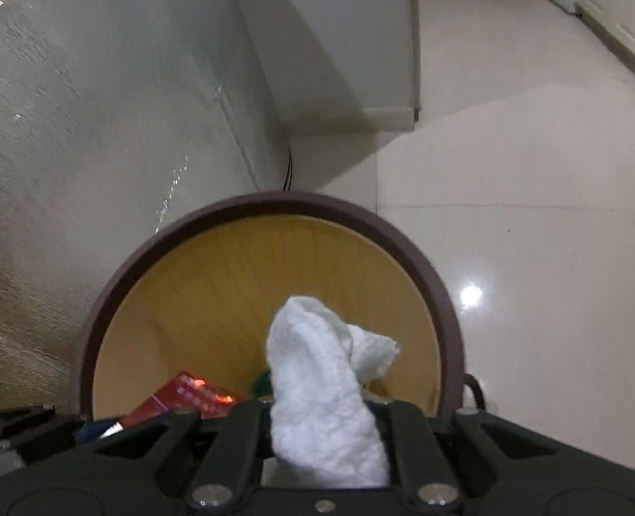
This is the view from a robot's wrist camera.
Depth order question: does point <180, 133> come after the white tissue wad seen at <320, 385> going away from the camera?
Yes
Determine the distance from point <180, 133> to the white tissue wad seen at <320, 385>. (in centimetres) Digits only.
53
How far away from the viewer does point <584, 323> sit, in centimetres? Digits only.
66
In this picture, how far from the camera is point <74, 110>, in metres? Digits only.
0.32
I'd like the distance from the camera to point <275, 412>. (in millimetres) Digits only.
91
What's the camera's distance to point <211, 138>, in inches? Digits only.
24
